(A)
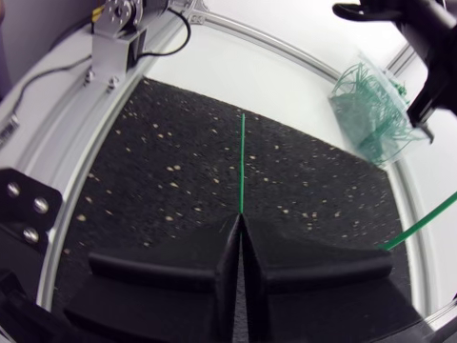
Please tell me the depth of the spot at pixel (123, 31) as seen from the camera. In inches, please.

8.1 inches

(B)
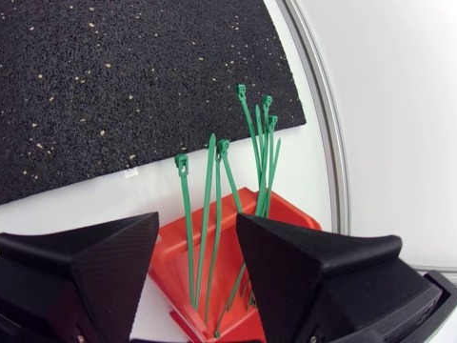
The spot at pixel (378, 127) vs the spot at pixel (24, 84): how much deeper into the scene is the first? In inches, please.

9.8 inches

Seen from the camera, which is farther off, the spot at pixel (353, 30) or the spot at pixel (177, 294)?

The spot at pixel (353, 30)

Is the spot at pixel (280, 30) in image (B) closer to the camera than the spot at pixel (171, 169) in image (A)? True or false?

False

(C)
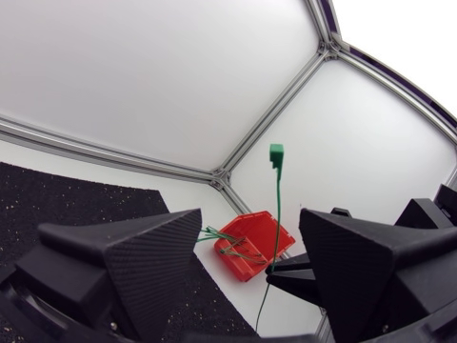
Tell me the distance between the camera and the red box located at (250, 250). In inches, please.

26.4 inches

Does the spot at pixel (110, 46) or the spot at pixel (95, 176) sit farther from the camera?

The spot at pixel (95, 176)

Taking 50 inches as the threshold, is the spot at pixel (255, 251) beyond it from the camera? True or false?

False

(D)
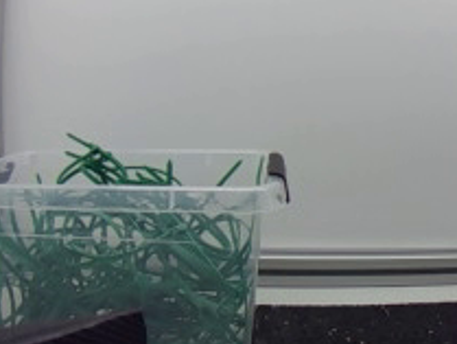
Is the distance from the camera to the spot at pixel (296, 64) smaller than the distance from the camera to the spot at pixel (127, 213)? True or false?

False

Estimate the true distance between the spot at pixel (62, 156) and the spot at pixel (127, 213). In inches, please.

8.8 inches

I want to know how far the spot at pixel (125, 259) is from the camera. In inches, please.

13.4 inches

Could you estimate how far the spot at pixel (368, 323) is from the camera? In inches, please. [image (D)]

18.2 inches

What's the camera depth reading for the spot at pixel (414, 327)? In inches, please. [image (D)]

17.6 inches

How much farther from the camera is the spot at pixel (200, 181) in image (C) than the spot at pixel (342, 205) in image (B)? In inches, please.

15.7 inches

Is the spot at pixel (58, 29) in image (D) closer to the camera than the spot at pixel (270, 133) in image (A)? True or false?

False

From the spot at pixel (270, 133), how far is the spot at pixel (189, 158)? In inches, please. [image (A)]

5.8 inches

